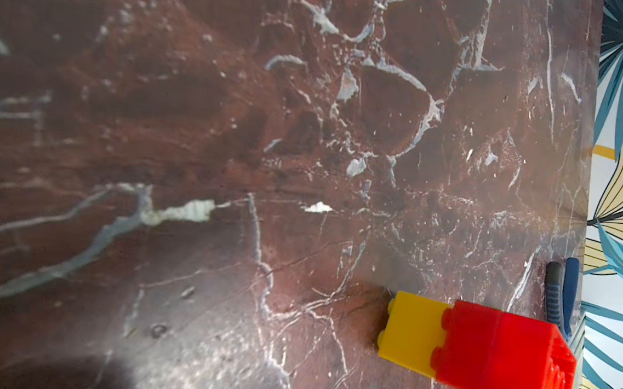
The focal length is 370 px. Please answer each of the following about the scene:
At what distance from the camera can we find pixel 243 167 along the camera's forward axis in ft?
0.41

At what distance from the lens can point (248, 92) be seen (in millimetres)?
127

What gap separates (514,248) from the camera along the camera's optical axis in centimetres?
32.1

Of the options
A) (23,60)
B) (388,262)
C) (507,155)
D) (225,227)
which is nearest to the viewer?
(23,60)

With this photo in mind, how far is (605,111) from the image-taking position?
23.29 inches

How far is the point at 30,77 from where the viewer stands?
0.298ft

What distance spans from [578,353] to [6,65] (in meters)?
0.82

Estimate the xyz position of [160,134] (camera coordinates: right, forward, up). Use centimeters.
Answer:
(-4.0, 10.9, 1.5)

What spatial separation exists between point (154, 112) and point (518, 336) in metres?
0.14

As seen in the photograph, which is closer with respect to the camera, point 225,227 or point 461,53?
point 225,227

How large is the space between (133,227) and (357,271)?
96 mm

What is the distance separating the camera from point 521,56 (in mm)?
301

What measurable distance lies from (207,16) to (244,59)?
15mm

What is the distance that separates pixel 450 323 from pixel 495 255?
173 millimetres

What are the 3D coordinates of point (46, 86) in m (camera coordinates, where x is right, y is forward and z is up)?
(-0.058, 0.093, 0.022)

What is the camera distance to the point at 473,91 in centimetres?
24.0

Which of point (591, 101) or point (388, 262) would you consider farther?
point (591, 101)

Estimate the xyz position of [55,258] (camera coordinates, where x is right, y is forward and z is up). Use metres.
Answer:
(-0.058, 0.094, -0.014)

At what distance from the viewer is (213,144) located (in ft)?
0.39

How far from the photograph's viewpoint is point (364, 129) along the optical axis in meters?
0.17

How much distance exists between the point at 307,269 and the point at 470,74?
174 millimetres

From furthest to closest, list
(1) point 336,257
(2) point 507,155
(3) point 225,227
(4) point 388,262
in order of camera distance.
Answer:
1. (2) point 507,155
2. (4) point 388,262
3. (1) point 336,257
4. (3) point 225,227

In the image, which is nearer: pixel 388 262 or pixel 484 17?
pixel 388 262
